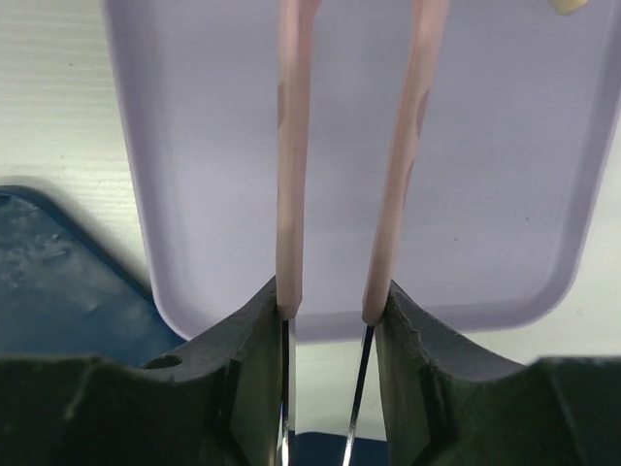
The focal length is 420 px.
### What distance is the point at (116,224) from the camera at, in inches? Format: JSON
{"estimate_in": 8}

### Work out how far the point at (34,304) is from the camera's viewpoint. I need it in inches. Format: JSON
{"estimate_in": 8}

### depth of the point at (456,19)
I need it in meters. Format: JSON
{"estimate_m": 0.18}

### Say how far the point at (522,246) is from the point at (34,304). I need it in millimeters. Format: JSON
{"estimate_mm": 254}

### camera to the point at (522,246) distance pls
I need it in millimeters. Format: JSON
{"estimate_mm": 222}

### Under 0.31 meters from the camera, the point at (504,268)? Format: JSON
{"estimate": true}

